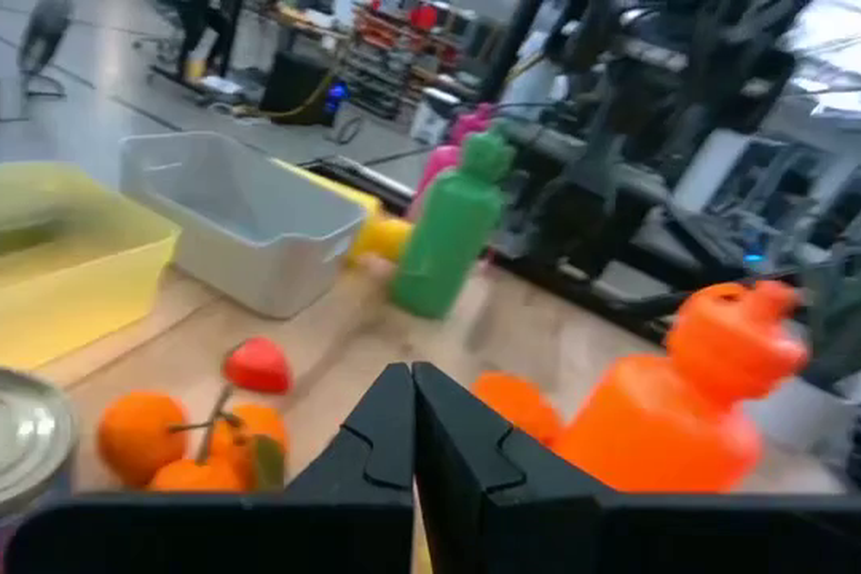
The orange fruit located at (139, 445), left or right of the fingertips, and how much (centimetres)? left by 11.5cm
Is the gripper more to the left than the white rectangular plastic bin located at (281, 208) is? no
The orange fruit located at (139, 445): how far in front of the fingers, along the direction the hand points (centimetres)? 10.4cm
How much more must the gripper move forward for its fingers to be level with the white rectangular plastic bin located at (281, 208) (centimetres)? 42.4cm
